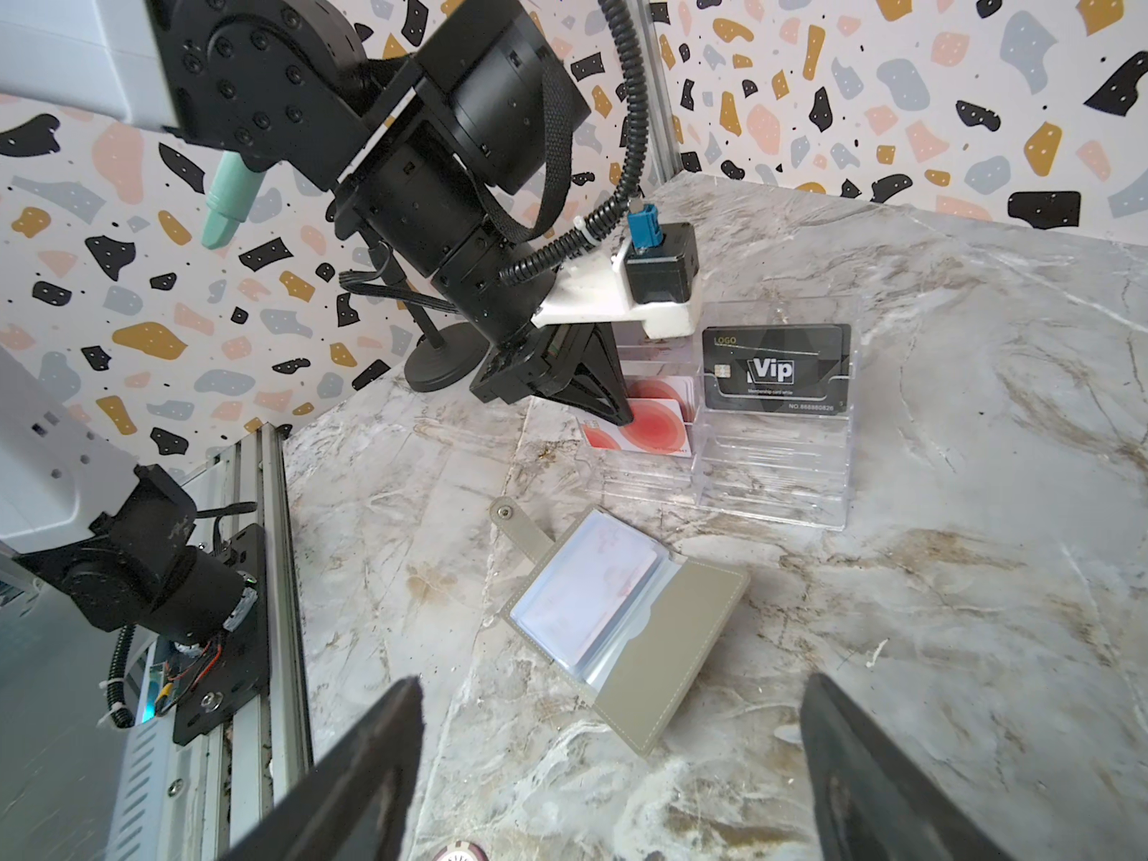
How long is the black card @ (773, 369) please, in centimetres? It measures roughly 9.0 cm.
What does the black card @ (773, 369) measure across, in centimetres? Around 5.3 cm, I'd say.
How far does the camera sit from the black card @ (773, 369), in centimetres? About 31.7 cm.
